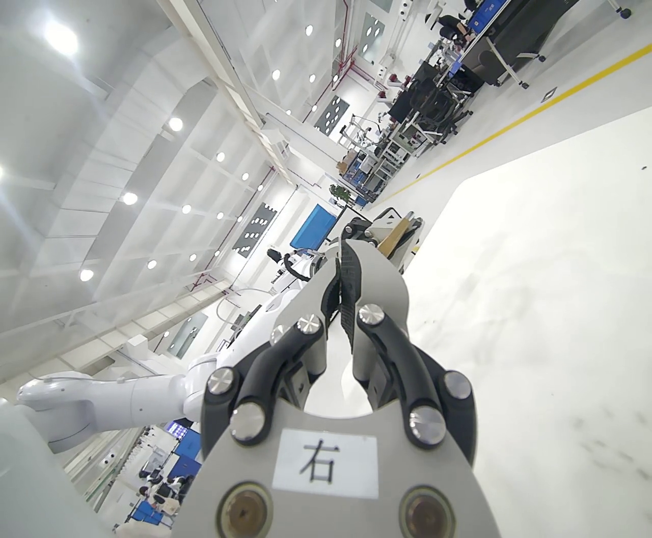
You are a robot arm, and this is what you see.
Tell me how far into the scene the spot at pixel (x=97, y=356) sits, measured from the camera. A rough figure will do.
12 ft
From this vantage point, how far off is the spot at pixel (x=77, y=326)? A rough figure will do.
12 ft
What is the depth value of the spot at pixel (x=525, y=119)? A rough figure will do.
7 ft
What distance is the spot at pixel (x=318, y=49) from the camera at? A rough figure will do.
17 ft
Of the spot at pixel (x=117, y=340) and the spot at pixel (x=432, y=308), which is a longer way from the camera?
the spot at pixel (x=117, y=340)
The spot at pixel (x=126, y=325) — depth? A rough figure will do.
15 ft
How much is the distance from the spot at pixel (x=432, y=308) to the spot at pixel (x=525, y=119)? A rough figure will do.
8 ft
